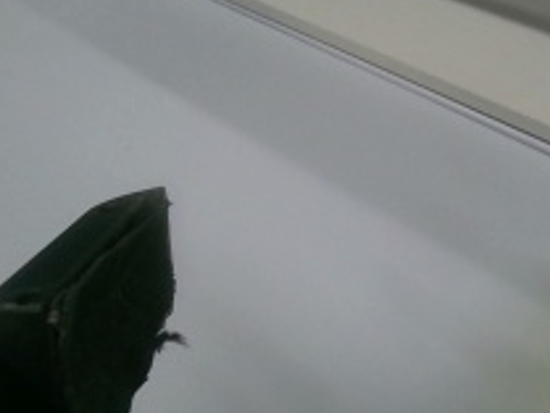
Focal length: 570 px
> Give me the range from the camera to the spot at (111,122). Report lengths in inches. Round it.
12 inches
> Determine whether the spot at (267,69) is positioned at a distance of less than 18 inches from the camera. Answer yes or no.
yes
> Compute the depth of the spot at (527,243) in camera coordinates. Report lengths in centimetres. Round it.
23 centimetres
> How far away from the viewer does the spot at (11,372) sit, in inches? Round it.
3 inches
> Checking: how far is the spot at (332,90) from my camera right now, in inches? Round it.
12 inches
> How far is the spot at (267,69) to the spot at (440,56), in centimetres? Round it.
10 centimetres
